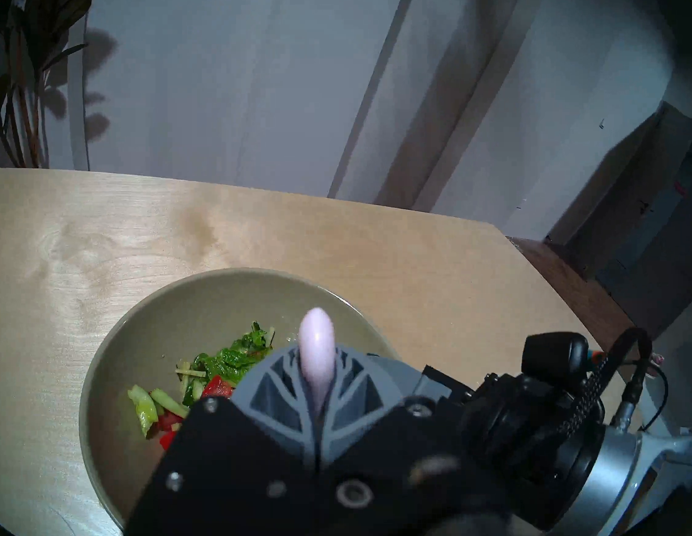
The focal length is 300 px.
**For this image, is point column 272, row 106 less than 2200 millimeters away from the camera?**
Yes

**Order the pink spoon at column 316, row 362 and point column 162, row 313 by distance to the camera: which is closest? Answer in a sentence.**
Looking at the pink spoon at column 316, row 362 and point column 162, row 313, what sits nearer the lens is the pink spoon at column 316, row 362.

**Tell me if point column 61, row 280 is farther away than point column 131, row 63.**
No

**Point column 123, row 366 or point column 506, row 91: which one is farther away from the camera? Answer in a sentence.**
Of point column 123, row 366 and point column 506, row 91, the camera is farther from point column 506, row 91.

**Tell me the distance from the viewpoint to point column 575, row 220. Give it in mm. A rough figure will do. Answer in a sentence.**
From the lens, point column 575, row 220 is about 3388 millimeters away.

**Can you measure the pink spoon at column 316, row 362 to point column 272, row 106 (mm)? A rough figure will do. Answer in a sentence.**
Going straight from the pink spoon at column 316, row 362 to point column 272, row 106 covers 1671 millimeters.

